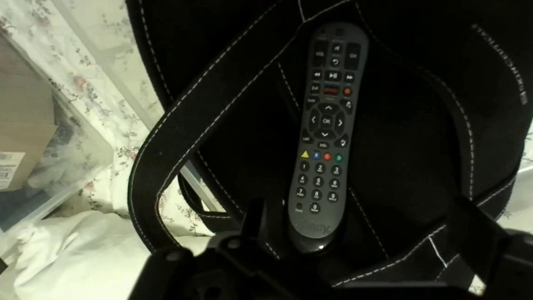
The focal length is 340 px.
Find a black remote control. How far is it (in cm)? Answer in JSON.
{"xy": [327, 129], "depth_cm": 27.1}
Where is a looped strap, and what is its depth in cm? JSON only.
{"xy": [181, 131], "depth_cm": 24.3}
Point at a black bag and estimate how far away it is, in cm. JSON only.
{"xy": [407, 143], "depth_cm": 28.1}
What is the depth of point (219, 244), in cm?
11.5
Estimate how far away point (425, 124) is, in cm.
27.6
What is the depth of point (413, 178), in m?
0.278
